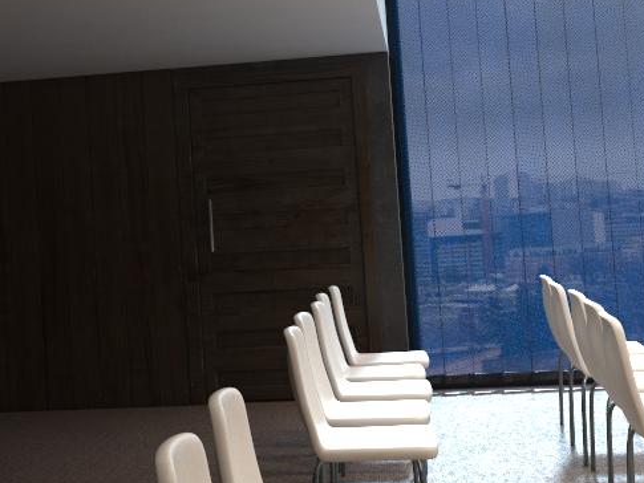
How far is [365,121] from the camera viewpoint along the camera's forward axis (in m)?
8.32

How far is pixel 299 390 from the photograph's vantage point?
433cm

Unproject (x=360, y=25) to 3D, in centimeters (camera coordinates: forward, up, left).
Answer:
(708, 132, -24)

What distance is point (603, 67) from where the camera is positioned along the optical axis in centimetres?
839

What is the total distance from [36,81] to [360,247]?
8.87 ft

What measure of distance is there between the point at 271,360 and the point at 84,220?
1711 millimetres

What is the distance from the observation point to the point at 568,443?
6.56 m

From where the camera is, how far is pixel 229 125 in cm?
844

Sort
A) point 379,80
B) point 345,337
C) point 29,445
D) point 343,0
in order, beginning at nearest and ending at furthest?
point 343,0 < point 345,337 < point 29,445 < point 379,80

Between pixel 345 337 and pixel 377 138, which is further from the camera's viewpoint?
pixel 377 138

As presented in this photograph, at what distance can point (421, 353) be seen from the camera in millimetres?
7008

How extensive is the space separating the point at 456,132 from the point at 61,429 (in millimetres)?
3482

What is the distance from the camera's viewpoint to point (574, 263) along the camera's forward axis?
8.48m

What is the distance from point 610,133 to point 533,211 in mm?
773

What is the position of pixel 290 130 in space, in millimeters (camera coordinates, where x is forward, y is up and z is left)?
(8403, 805, 232)

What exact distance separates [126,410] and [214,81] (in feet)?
8.07

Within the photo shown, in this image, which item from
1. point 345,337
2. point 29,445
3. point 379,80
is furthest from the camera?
point 379,80

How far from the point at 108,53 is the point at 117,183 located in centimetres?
129

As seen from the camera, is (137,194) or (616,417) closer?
(616,417)

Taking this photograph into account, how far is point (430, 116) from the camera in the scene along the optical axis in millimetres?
8500

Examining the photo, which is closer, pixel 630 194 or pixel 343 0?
pixel 343 0

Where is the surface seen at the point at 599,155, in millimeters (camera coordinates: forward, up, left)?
(8439, 619, -1968)

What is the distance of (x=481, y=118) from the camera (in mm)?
8517
